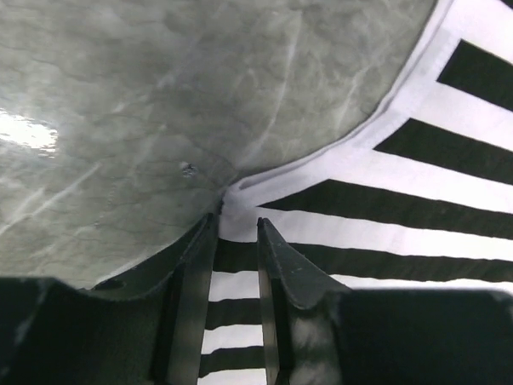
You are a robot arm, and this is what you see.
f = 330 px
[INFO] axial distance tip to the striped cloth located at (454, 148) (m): 0.05
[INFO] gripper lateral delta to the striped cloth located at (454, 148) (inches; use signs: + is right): +5
